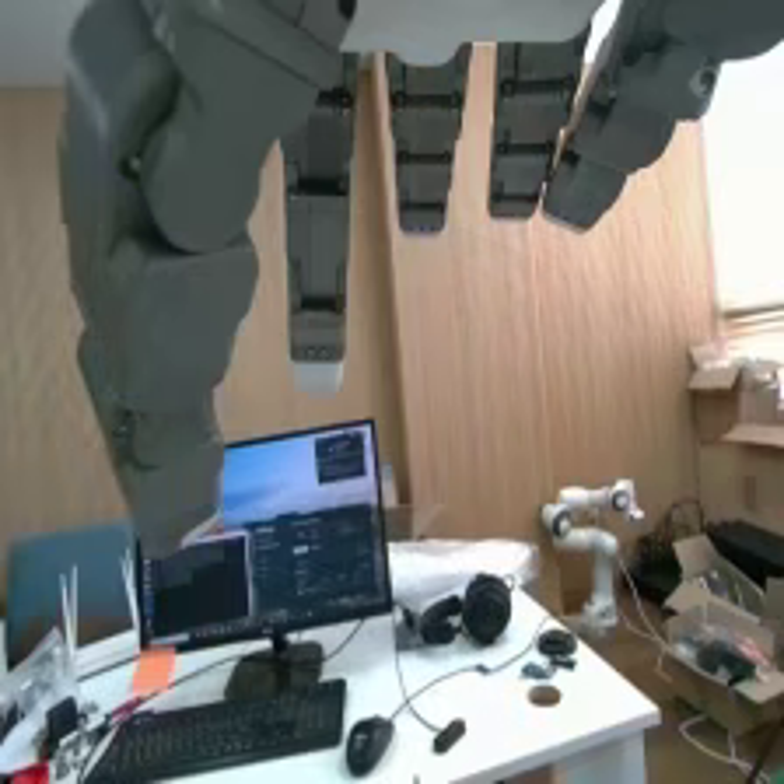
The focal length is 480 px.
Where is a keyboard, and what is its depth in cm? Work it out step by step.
Pixel: (152, 747)
Endpoints: (102, 756), (340, 713)
Size in pixels = √((340 - 102)² + (756 - 713)²) = 242 px
Actual size ≈ 43.4 cm
Depth = focal length × actual size / size in pixels = 480 × 43.4 / 242 = 86.1 cm
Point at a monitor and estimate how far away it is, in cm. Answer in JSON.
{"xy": [299, 544], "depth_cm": 105.6}
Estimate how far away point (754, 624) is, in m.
1.934
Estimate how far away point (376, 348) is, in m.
2.913
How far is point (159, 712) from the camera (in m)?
0.974
